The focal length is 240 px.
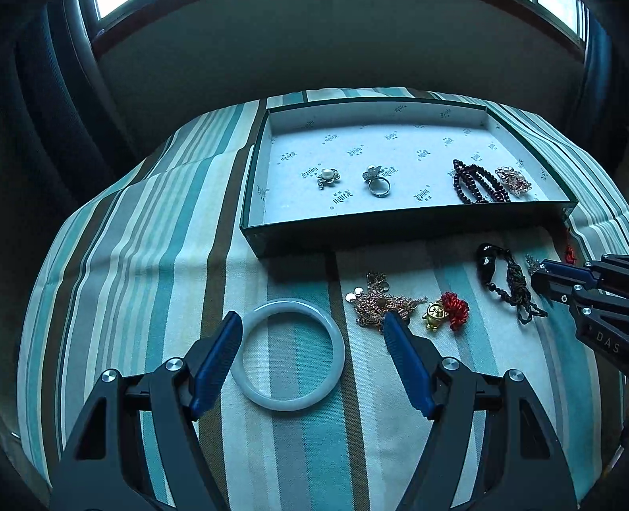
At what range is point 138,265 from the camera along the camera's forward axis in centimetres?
18.6

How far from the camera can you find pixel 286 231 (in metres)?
0.153

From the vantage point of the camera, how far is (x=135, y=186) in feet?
0.902

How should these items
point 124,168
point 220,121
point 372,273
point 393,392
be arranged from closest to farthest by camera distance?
point 393,392 < point 372,273 < point 220,121 < point 124,168

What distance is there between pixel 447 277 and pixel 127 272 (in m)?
0.275

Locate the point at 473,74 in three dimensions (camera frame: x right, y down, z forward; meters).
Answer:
(0.540, -0.615, 0.520)

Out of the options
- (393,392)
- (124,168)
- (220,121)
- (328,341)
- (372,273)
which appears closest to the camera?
(393,392)

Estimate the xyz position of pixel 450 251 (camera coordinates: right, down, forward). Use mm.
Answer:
(102, -3, 163)

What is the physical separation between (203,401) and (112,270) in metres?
0.217

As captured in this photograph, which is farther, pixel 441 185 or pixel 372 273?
pixel 441 185

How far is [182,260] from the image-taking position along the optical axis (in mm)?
183

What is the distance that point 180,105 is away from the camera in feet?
1.883

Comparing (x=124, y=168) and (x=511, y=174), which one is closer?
(x=511, y=174)

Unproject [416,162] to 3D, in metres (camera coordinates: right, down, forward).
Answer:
(0.106, -0.096, 0.226)

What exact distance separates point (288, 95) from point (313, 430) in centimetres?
53.3

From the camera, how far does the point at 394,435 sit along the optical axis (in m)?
0.102

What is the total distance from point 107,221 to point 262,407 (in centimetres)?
31.1

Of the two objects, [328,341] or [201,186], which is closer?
[328,341]

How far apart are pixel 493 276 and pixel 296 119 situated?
280 mm

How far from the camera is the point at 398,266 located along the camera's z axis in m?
0.163

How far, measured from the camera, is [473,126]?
27.2 cm

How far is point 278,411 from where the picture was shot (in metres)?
0.117

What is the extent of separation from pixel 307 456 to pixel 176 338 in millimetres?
117
